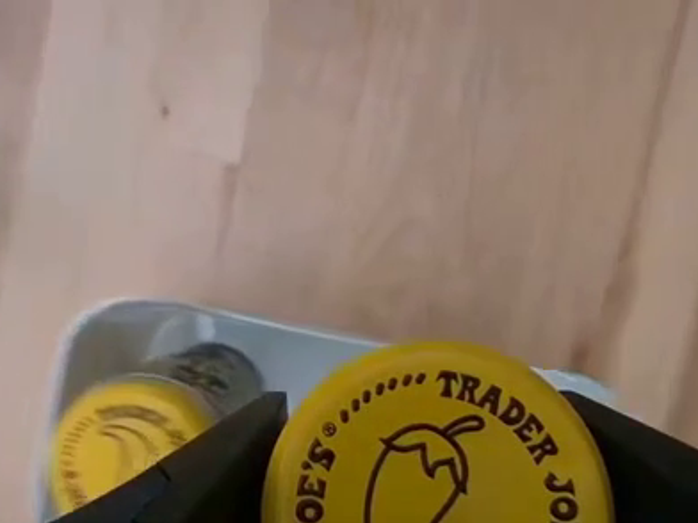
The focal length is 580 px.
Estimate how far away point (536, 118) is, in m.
0.275
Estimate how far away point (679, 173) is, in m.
0.284
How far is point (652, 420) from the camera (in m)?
0.293
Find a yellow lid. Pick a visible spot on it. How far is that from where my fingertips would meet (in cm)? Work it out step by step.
Where the fingertips would meet: pixel (416, 427), depth ~ 11.0 cm
Yellow lid: pixel (438, 518), depth ~ 7.5 cm
Ahead = object depth - fingertip depth = 7.5 - 11.0 = -3.5 cm
Right of the fingertips ~ 0.0 cm
Down from the fingertips ~ 0.6 cm
Distance = sqrt(ahead**2 + right**2 + down**2) = sqrt((-3.5)**2 + 0.0**2 + 0.6**2) = 3.6 cm
